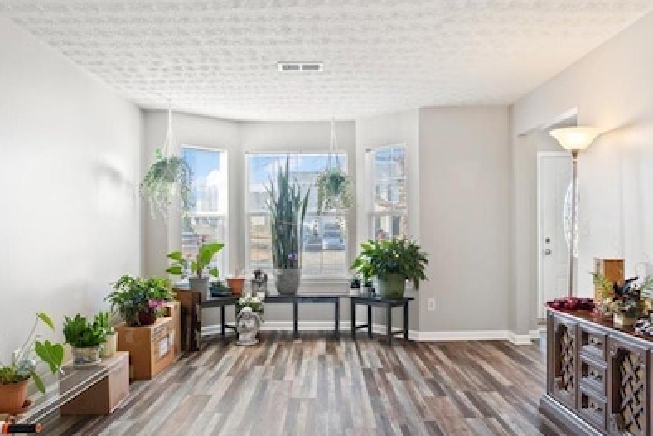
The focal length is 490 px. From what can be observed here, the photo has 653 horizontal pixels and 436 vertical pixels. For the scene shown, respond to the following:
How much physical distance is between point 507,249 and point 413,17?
125 inches

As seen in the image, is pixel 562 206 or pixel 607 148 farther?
pixel 562 206

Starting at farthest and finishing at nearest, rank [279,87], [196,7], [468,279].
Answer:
1. [468,279]
2. [279,87]
3. [196,7]

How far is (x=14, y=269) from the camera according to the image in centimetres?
310

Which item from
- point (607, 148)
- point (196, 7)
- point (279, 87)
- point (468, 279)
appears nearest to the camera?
point (196, 7)

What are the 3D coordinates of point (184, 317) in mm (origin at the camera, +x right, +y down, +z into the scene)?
(-1503, 1055, 5135)

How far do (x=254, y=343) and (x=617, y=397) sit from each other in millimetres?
3616

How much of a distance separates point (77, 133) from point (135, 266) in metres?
1.67

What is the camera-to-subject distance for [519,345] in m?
5.22

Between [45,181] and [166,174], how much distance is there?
60.7 inches

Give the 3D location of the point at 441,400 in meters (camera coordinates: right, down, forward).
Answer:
(0.84, 1.34, 3.58)

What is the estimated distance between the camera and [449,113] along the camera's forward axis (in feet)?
18.2

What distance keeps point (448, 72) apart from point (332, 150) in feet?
7.10

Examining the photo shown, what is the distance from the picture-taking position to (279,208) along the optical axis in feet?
19.3

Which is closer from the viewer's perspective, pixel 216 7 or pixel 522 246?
pixel 216 7

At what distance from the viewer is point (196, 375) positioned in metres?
4.24

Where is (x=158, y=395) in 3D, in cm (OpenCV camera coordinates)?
(-130, 137, 374)

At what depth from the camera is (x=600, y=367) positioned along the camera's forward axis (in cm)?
280

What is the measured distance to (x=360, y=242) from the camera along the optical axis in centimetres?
607

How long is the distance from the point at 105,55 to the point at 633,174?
3.88 meters

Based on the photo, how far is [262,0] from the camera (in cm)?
289

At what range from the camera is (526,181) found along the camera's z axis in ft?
17.6

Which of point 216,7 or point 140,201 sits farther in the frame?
point 140,201
